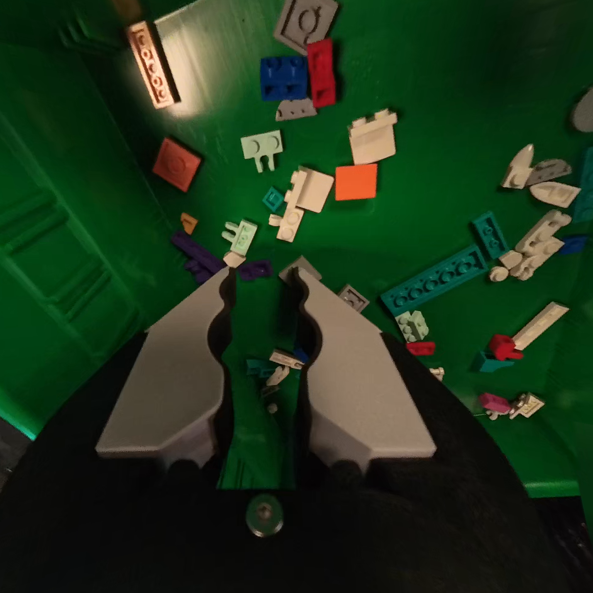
Operator: Please determine how far apart the blue brick at (283,77) and the long teal plate at (435,284) are.
1: 116 mm 2: 63 mm
Robot: 1: 116 mm
Operator: How far does the camera sit from the orange tile at (357,182)?
1: 132 mm 2: 64 mm
Robot: 1: 132 mm
Operator: Please report the distance between the lens and the small purple plate at (254,269).
1: 160 mm 2: 253 mm 3: 631 mm 4: 400 mm
Robot: 1: 160 mm
Operator: what depth is the blue brick at (283,77) at
1: 30 mm 2: 57 mm 3: 109 mm
Robot: 3: 109 mm
Operator: If I'm looking through this camera, how far away is the red brick at (319,73)?
1: 111 mm 2: 55 mm
Robot: 1: 111 mm
Operator: Estimate the real-world distance between the orange tile at (357,182) and the green bin at (439,33).
1: 52 mm 2: 83 mm
Robot: 1: 52 mm
Operator: Which would the camera see as farther away: the green bin at (439,33) or point (448,219)?
1: the green bin at (439,33) 2: point (448,219)
Robot: 2: point (448,219)
Operator: Estimate, in the real 3D scene, the distance from the red brick at (319,73) to the small purple plate at (254,269).
1: 124 mm 2: 59 mm 3: 86 mm 4: 41 mm
Robot: 3: 86 mm
